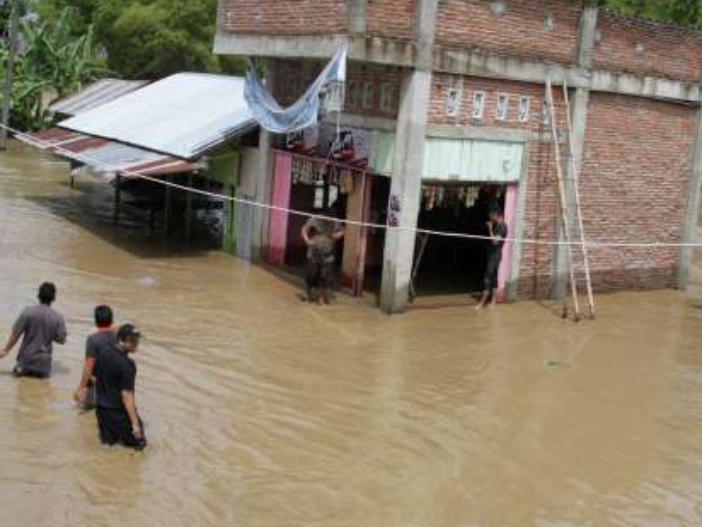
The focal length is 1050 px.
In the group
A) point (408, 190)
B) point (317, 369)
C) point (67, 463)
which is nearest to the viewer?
point (67, 463)

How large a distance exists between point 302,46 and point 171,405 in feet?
22.9

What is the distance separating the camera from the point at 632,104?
18359mm

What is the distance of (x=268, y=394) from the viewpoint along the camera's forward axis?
1137 cm

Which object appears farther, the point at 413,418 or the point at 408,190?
the point at 408,190

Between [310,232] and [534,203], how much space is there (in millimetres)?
3820

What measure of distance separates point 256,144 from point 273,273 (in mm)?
2525

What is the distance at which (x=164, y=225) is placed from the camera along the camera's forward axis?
68.6ft

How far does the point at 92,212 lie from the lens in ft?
75.2

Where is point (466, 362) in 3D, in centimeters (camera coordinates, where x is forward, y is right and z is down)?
(1348, 147, 126)

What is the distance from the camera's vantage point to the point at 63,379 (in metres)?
11.0

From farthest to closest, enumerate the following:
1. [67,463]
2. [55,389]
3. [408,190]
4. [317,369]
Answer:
[408,190], [317,369], [55,389], [67,463]

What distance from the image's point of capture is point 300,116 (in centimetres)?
1524

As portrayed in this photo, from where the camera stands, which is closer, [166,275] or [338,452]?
[338,452]

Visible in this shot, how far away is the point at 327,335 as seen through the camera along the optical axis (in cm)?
1413

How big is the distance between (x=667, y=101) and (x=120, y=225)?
10.9 meters

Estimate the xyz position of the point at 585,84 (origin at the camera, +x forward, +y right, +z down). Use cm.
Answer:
(1719, 380, -291)

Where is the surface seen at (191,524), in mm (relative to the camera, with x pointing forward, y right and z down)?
(7970, -1217, 1991)

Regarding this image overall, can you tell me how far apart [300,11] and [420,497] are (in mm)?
9359

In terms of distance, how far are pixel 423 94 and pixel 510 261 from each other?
11.8 ft

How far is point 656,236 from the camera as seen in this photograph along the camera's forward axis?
1949 centimetres

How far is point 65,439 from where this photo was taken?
30.6 ft

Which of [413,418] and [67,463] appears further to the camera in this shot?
[413,418]
